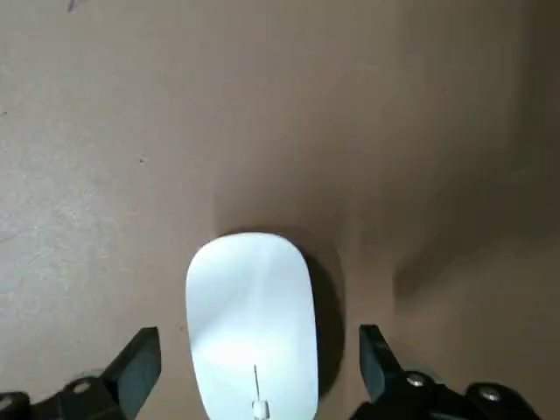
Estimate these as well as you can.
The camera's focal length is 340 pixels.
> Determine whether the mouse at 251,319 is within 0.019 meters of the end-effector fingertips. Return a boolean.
True
